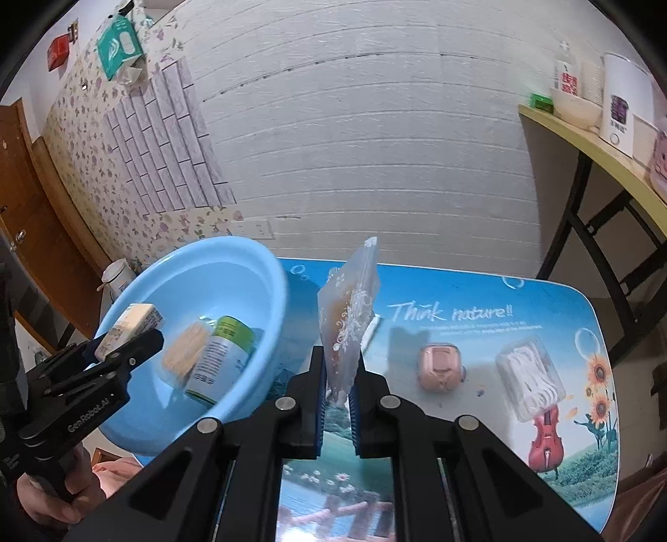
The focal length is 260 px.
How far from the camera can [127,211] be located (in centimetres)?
104.1

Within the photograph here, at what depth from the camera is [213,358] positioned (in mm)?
220

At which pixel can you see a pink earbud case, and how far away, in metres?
(437, 367), 0.205 metres

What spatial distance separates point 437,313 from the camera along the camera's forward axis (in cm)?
27.7

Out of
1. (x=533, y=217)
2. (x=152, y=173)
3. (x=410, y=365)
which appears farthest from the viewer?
(x=152, y=173)

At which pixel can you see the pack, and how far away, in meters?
(129, 322), 0.150 meters

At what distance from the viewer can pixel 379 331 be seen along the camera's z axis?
0.275m

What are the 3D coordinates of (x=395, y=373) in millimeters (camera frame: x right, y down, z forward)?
(60, 86, 235)

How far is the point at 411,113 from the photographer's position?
0.508m

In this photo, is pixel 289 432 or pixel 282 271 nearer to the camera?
pixel 289 432

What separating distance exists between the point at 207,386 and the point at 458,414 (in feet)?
0.763

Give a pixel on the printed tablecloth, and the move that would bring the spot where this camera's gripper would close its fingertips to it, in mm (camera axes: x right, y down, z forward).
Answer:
(458, 325), offset (138, 8, 131)

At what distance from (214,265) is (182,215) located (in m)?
0.911

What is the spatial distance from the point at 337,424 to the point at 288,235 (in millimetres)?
799

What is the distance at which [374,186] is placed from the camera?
0.696 meters

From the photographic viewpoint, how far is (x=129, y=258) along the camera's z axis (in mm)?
1426

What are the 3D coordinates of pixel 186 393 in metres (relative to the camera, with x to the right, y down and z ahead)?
(-0.147, 0.107, 0.207)

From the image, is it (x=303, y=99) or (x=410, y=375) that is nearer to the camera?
(x=410, y=375)

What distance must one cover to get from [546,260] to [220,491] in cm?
87.4

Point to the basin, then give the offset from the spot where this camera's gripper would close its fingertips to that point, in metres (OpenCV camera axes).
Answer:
(250, 267), offset (-0.093, -0.056, 0.139)

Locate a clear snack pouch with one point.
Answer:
[349, 317]

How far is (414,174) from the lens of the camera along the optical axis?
25.00 inches

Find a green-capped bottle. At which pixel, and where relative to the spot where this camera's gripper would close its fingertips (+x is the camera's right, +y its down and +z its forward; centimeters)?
(216, 359), offset (-11.5, 3.5, 9.2)
